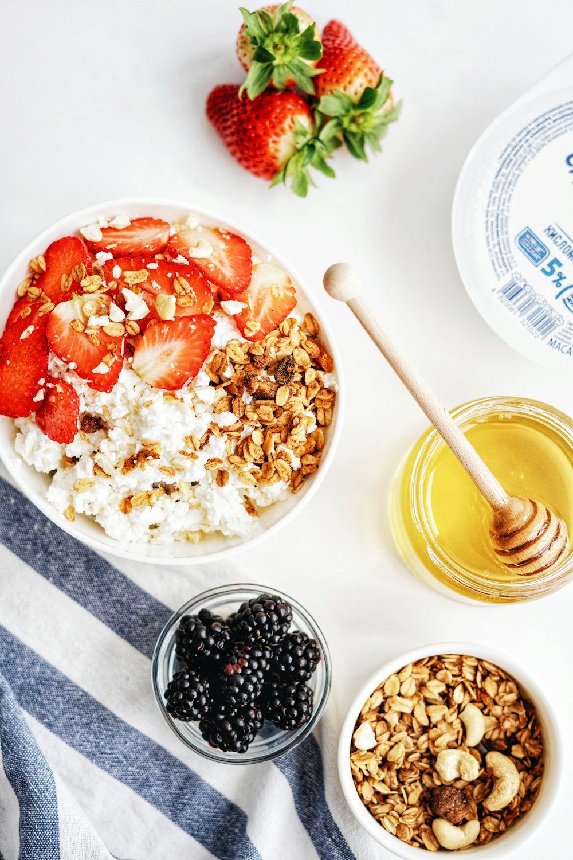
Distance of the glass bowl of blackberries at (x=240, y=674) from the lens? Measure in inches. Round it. 17
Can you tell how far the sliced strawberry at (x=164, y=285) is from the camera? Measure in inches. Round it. 17
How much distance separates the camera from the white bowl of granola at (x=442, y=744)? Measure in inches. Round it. 19
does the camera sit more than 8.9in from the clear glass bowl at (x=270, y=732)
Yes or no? yes
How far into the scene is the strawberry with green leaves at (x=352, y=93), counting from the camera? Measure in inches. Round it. 18
